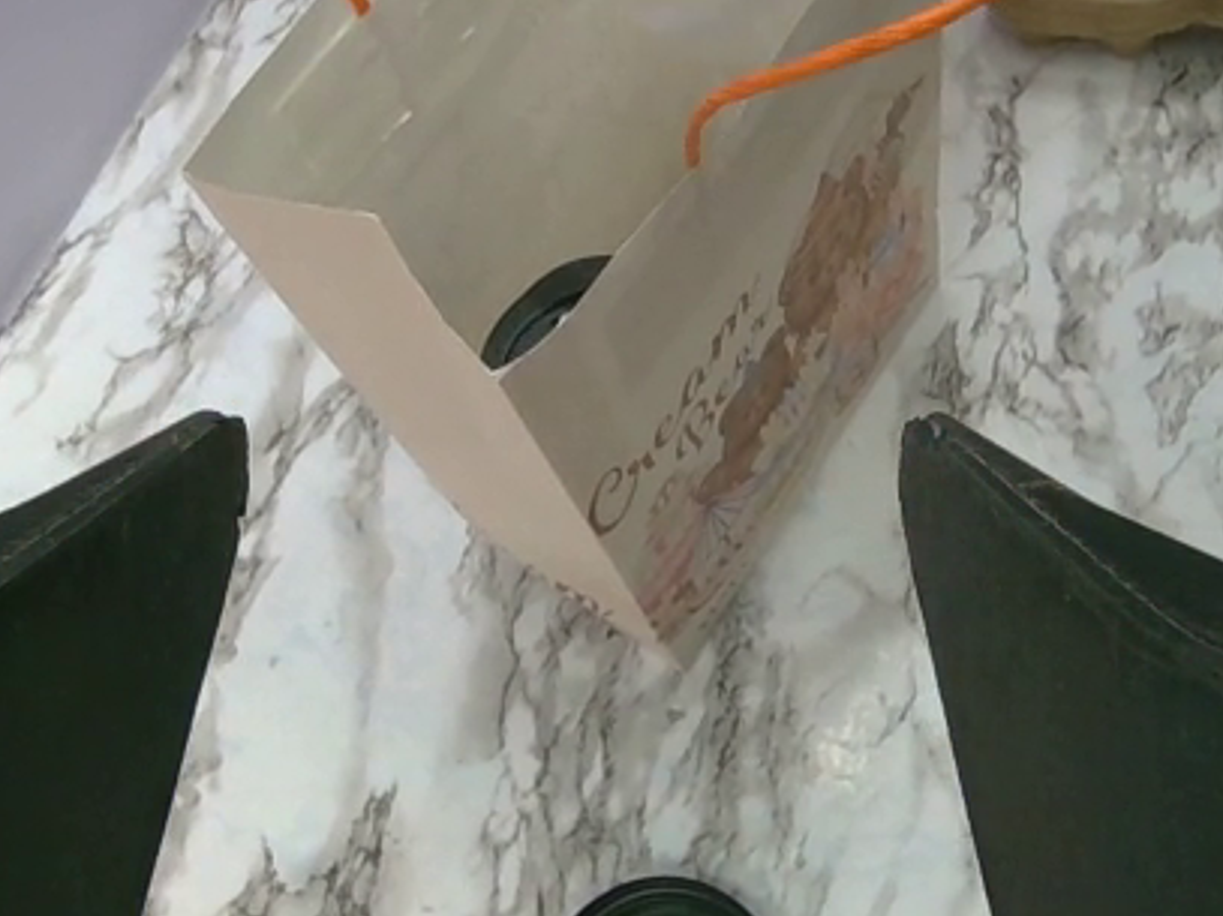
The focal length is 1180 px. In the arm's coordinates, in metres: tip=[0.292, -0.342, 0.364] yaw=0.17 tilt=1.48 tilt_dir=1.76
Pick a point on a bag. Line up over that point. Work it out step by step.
Bag: at (452, 157)
Going straight down, the gripper lands at: (821, 867)
Error right in the picture ≈ -0.082 m
Error up in the picture ≈ 0.185 m
Picture right, in the arm's axes = (cos(yaw), sin(yaw)) = (cos(0.17), sin(0.17)) = (0.986, 0.169)
Picture up, in the arm's axes = (-sin(yaw), cos(yaw)) = (-0.169, 0.986)
Move = error right · picture right + error up · picture up = -0.082 · (0.986, 0.169) + 0.185 · (-0.169, 0.986) = (-0.112, 0.169) m
New position = tip + move = (0.292, -0.342) + (-0.112, 0.169) = (0.180, -0.173) m
Length of the move = √((-0.112)² + 0.169²) = 0.203 m
Lined up before moving (within 0.02 m)? 0.203 ≥ 0.02, so no
